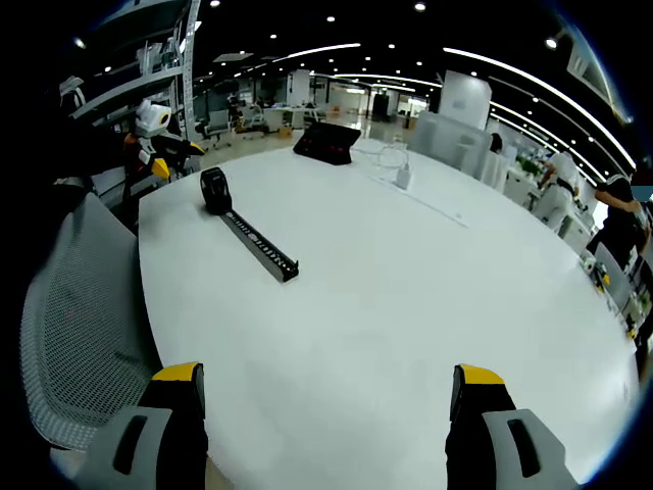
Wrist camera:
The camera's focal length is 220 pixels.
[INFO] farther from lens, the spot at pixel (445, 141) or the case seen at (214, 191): the spot at pixel (445, 141)
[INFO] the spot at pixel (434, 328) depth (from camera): 23.3 cm
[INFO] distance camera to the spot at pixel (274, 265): 27.6 cm
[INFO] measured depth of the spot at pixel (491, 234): 41.8 cm
